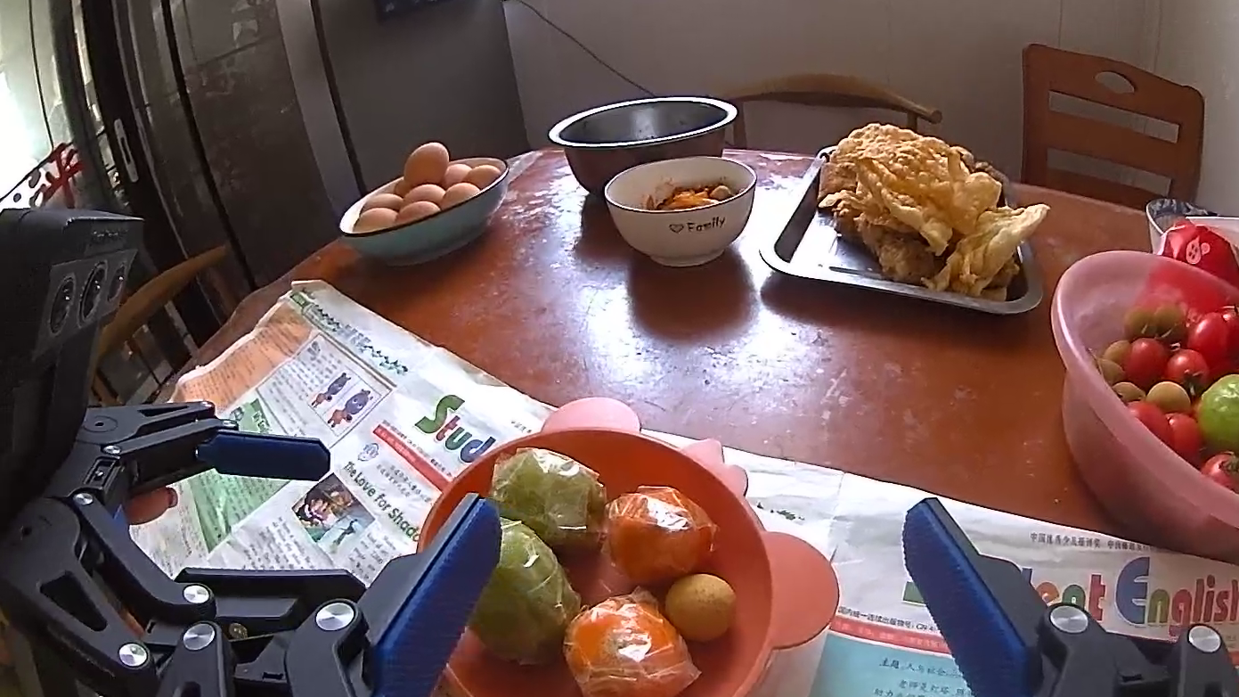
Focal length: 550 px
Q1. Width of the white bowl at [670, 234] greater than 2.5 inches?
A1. Yes

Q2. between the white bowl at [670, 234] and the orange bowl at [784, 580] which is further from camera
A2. The white bowl

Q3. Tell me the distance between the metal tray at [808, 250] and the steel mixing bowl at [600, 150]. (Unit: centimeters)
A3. 20.1 centimeters

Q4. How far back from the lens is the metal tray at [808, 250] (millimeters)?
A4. 418 millimeters

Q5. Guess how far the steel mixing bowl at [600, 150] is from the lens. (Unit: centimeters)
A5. 45.1 centimeters

